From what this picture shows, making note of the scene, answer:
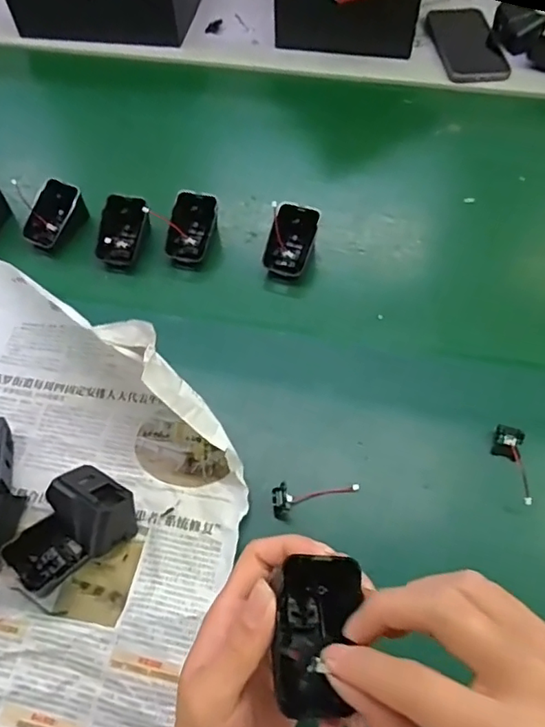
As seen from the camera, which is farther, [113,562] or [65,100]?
[65,100]

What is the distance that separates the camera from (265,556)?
294mm

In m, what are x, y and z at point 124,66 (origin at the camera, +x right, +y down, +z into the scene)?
(-0.224, -0.448, 0.823)

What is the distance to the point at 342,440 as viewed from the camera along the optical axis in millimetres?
449

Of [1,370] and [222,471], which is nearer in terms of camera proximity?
[222,471]

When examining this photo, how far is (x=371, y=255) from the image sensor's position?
54.8 cm

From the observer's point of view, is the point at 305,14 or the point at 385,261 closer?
the point at 385,261

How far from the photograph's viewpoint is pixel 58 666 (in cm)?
37.1

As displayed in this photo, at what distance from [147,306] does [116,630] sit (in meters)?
0.28

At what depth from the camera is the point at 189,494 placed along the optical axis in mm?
425

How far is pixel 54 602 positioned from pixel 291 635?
0.21m

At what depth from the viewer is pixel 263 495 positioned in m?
0.43

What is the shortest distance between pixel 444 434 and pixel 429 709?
0.27 m

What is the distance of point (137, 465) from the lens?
0.44m

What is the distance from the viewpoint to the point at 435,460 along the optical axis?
0.44 meters

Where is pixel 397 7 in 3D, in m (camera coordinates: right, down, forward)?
(0.151, -0.431, 0.661)

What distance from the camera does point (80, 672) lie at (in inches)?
14.53

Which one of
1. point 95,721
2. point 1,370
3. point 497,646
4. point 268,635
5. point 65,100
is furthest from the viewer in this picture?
point 65,100

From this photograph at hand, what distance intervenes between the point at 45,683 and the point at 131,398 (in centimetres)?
21.3

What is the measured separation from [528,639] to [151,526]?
28.0 cm

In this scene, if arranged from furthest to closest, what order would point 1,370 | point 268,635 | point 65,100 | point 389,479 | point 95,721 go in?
point 65,100, point 1,370, point 389,479, point 95,721, point 268,635

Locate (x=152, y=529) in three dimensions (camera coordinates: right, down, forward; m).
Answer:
(-0.092, 0.126, 0.416)

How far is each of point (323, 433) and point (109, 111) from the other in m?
0.72
